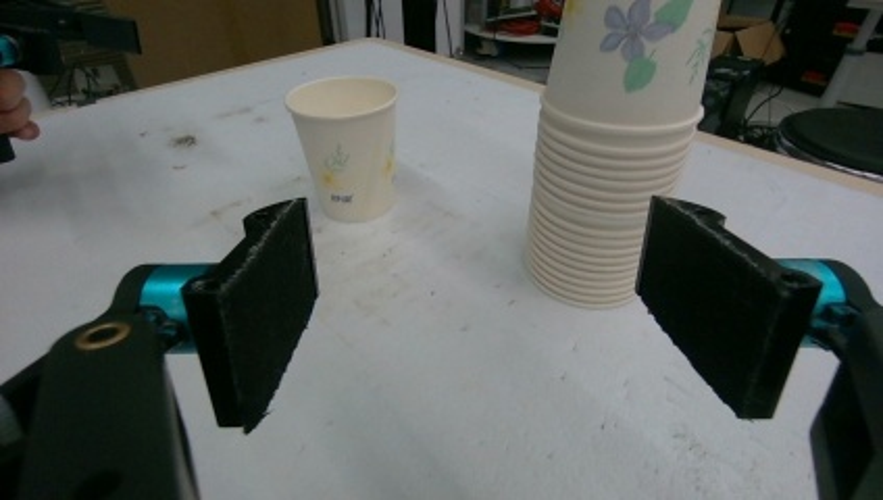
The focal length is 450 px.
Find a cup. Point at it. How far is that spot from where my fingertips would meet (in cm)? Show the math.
Where the fingertips would meet: pixel (477, 275), depth: about 11.2 cm
Cup: pixel (363, 194), depth: about 29.9 cm
Ahead = object depth - fingertip depth = 29.9 - 11.2 = 18.7 cm
Right of the fingertips: about -6.0 cm
Down from the fingertips: about -4.2 cm
Straight-line distance = sqrt(ahead^2 + right^2 + down^2) = sqrt(18.7^2 + (-6.0)^2 + (-4.2)^2) = 20.1 cm
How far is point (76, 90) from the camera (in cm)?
188.4
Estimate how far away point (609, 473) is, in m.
0.177
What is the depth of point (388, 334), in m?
0.235
